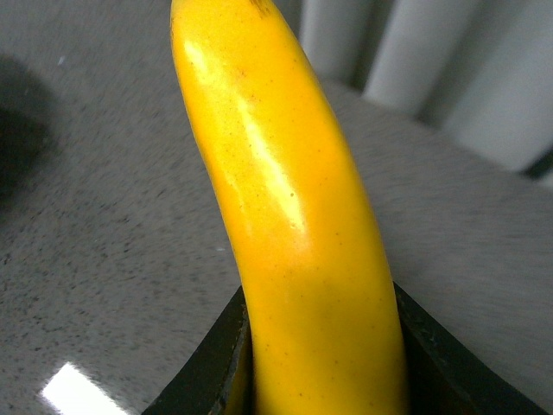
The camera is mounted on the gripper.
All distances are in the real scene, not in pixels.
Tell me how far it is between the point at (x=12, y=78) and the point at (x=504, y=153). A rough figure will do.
468 millimetres
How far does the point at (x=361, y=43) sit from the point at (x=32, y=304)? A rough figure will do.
333 millimetres
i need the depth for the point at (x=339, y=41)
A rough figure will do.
320 millimetres
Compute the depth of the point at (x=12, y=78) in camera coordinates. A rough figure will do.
339 millimetres
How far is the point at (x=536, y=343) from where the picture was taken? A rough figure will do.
220 millimetres
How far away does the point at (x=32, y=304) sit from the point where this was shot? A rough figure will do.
235 millimetres
